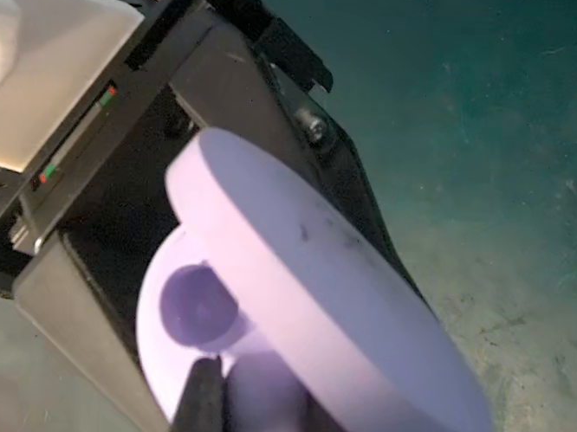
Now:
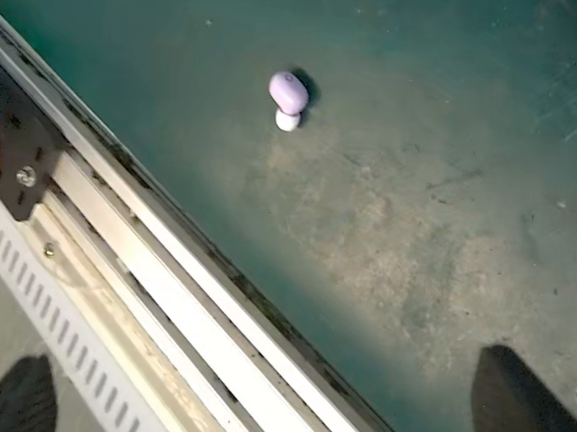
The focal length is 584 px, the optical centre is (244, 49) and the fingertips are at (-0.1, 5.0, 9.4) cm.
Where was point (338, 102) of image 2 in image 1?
[409, 260]
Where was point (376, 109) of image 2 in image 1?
[439, 266]
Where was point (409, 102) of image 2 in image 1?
[463, 262]
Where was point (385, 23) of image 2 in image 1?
[442, 198]
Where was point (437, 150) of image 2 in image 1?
[487, 301]
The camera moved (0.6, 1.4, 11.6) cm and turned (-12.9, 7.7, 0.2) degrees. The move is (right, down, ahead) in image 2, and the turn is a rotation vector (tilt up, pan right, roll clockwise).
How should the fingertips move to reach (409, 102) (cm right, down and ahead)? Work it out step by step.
Same point in image 1: (463, 262)
Lens distortion: small
Without the rotation = (463, 262) rotated by (12.9, -7.7, -0.2) degrees = (369, 116)
Parallax in x = 369 − 409 = -40 px
Pixels from centre = 369 − 244 = 125 px
Depth = (focal length × move right − pixels from centre × move ahead) ÷ parallax = (584 × 0.6 − 125 × 11.6) ÷ (-40) = (350.4 − 1450) ÷ (-40) = -1099.6 ÷ (-40) = 27.5 cm
Right of the camera = (x − centre x) × depth ÷ focal length = (409 − 244) × 27.5 ÷ 584 = 7.8 cm
Down from the camera = (y − centre y) × depth ÷ focal length = (102 − 49) × 27.5 ÷ 584 = 2.5 cm
From the fingertips = (right, down, depth) − fingertips = (7.8, 2.5, 27.5) − (-0.1, 5.0, 9.4) = (7.9, -2.5, 18.1) cm
Between the fingers? no
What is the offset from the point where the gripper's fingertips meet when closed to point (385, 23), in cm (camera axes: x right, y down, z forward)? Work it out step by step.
Same point in image 1: (442, 198)
Lens distortion: small, but non-square pixels can throw off triangulation
Depth by eye ≈ 27.9 cm
Right of the camera = (x − centre x) × depth ÷ focal length = (385 − 244) × 27.9 ÷ 584 = 6.7 cm
Down from the camera = (y − centre y) × depth ÷ focal length = (23 − 49) × 27.9 ÷ 584 = -1.2 cm
From the fingertips = (right, down, depth) − fingertips = (6.7, -1.2, 27.9) − (-0.1, 5.0, 9.4) = (6.8, -6.2, 18.5) cm
Between the fingers? no
